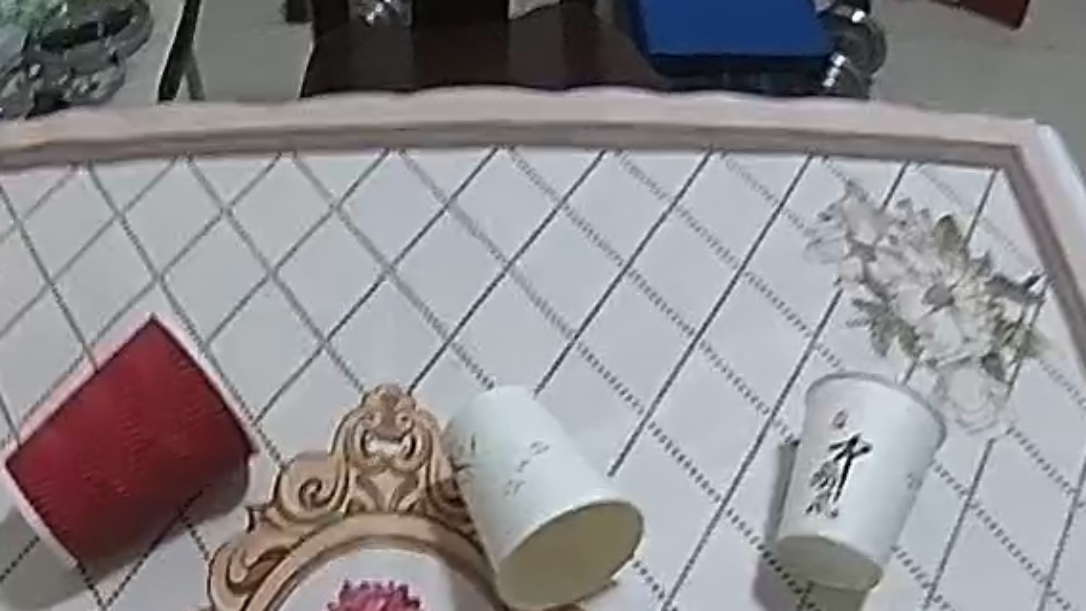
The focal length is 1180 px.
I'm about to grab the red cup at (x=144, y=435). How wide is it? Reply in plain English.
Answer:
The width of the red cup at (x=144, y=435) is 7.8cm.
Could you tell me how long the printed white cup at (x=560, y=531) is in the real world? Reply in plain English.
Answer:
Based on the photo, the length of the printed white cup at (x=560, y=531) is estimated at 10.4cm.
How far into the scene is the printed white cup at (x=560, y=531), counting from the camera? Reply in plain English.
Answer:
The camera sees the printed white cup at (x=560, y=531) at a depth of 51.3cm.
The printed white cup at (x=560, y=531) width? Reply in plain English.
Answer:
In reality, the printed white cup at (x=560, y=531) is 6.0cm wide.
